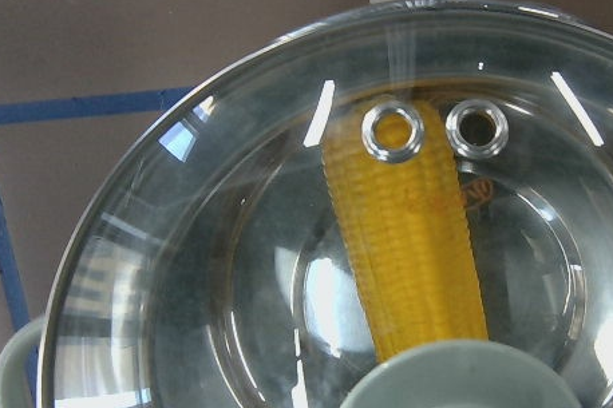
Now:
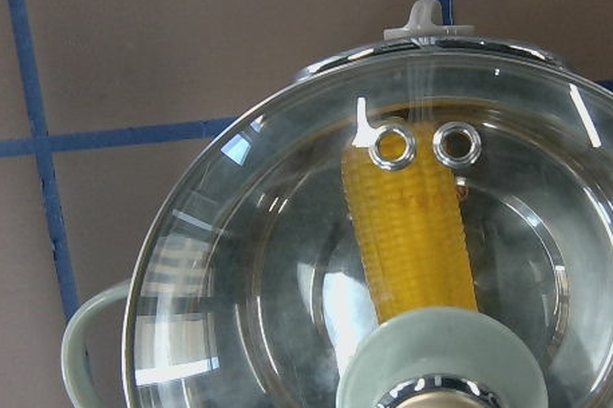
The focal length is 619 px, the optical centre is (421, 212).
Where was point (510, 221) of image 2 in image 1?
[520, 213]
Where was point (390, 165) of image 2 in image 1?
[388, 155]
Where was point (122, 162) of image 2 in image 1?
[67, 139]
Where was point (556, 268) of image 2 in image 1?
[571, 267]
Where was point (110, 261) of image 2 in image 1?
[57, 252]
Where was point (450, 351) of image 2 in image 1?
[467, 398]
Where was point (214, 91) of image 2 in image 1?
[173, 56]
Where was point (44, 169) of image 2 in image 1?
out of view
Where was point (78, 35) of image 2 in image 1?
out of view
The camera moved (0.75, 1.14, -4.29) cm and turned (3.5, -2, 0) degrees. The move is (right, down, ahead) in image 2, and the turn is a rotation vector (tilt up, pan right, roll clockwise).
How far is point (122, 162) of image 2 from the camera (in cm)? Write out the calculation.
Same point in image 1: (67, 139)
Lens distortion: small
With the camera's turn undone = (67, 139) rotated by (-3.5, 2, 0) degrees = (97, 178)
Disparity in x = 97 - 122 = -25 px
Pixels from centre = 97 - 421 = -324 px
Depth = (focal length × move right - pixels from centre × move ahead) / disparity = (619 × 0.75 - (-324) × (-4.29)) / (-25) = (464.25 - 1389.96) / (-25) = -925.71 / (-25) = 37.0 cm
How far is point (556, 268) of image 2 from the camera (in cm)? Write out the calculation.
Same point in image 1: (571, 267)
Lens distortion: small
With the camera's turn undone = (571, 267) rotated by (-3.5, 2, 0) degrees = (595, 306)
Disparity in x = 595 - 556 = 39 px
Pixels from centre = 595 - 421 = 174 px
Depth = (focal length × move right - pixels from centre × move ahead) / disparity = (619 × 0.75 - 174 × (-4.29)) / 39 = (464.25 - (-746.46)) / 39 = 1210.71 / 39 = 31.0 cm
